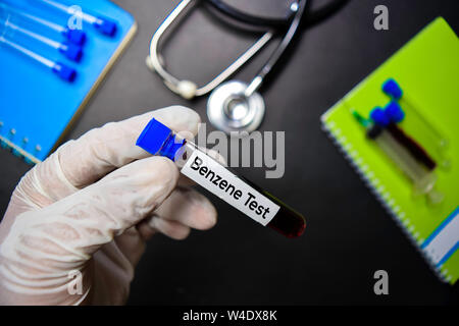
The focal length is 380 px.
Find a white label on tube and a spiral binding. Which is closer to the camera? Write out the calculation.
White label on tube: pixel (230, 187), depth ≈ 19.0 cm
Spiral binding: pixel (380, 194), depth ≈ 27.9 cm
Comparison: 19.0 < 27.9
Answer: white label on tube
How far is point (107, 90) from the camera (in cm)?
27.0
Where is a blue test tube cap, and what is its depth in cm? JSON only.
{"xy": [159, 140], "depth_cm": 18.1}
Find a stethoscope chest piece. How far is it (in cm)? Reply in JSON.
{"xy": [235, 108], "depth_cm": 26.5}
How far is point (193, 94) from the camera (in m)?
0.260
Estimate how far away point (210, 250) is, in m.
0.276
